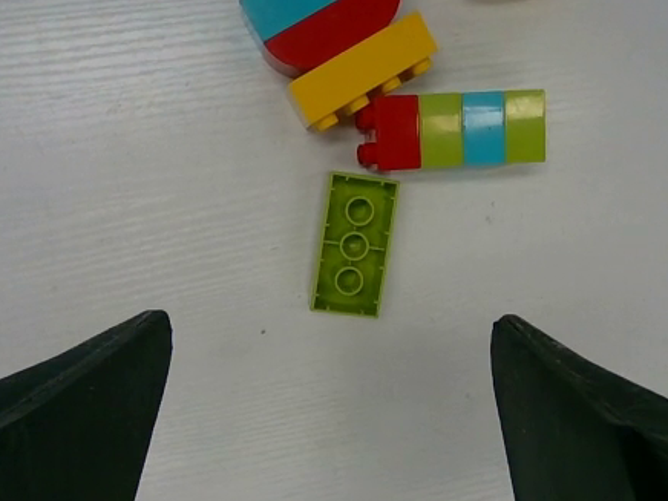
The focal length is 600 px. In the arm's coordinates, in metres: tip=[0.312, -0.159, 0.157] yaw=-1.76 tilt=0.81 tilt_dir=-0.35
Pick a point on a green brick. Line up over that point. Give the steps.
Green brick: pixel (359, 216)
Spot straight below the gripper: (287, 266)
Gap right in the picture ≈ 0.032 m
Gap up in the picture ≈ 0.024 m
Picture right, in the arm's axes = (cos(yaw), sin(yaw)) = (cos(-1.76), sin(-1.76)) = (-0.188, -0.982)
Picture up, in the arm's axes = (-sin(yaw), cos(yaw)) = (0.982, -0.188)
Move = gap right * picture right + gap up * picture up = 0.032 * (-0.188, -0.982) + 0.024 * (0.982, -0.188) = (0.018, -0.036) m
Target = tip + move = (0.312, -0.159) + (0.018, -0.036) = (0.330, -0.195) m
Distance to move = sqrt(0.018^2 + (-0.036)^2) = 0.040 m
Lined up already (within 0.02 m)? 0.040 >= 0.02, so no
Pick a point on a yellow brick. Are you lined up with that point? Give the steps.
Yellow brick: pixel (386, 60)
Spot straight below the gripper: (287, 266)
Gap right in the picture ≈ 0.039 m
Gap up in the picture ≈ 0.090 m
Picture right, in the arm's axes = (cos(yaw), sin(yaw)) = (cos(-1.76), sin(-1.76)) = (-0.188, -0.982)
Picture up, in the arm's axes = (-sin(yaw), cos(yaw)) = (0.982, -0.188)
Move = gap right * picture right + gap up * picture up = 0.039 * (-0.188, -0.982) + 0.090 * (0.982, -0.188) = (0.081, -0.055) m
Target = tip + move = (0.312, -0.159) + (0.081, -0.055) = (0.393, -0.214) m
Distance to move = sqrt(0.081^2 + (-0.055)^2) = 0.098 m
Lined up (within 0.02 m)? 0.098 >= 0.02, so no
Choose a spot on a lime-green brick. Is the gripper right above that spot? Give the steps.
Lime-green brick: pixel (440, 111)
Spot straight below the gripper: (287, 266)
Gap right in the picture ≈ 0.062 m
Gap up in the picture ≈ 0.069 m
Picture right, in the arm's axes = (cos(yaw), sin(yaw)) = (cos(-1.76), sin(-1.76)) = (-0.188, -0.982)
Picture up, in the arm's axes = (-sin(yaw), cos(yaw)) = (0.982, -0.188)
Move = gap right * picture right + gap up * picture up = 0.062 * (-0.188, -0.982) + 0.069 * (0.982, -0.188) = (0.056, -0.074) m
Target = tip + move = (0.312, -0.159) + (0.056, -0.074) = (0.368, -0.233) m
Distance to move = sqrt(0.056^2 + (-0.074)^2) = 0.093 m
Lined up (within 0.02 m)? 0.093 >= 0.02, so no
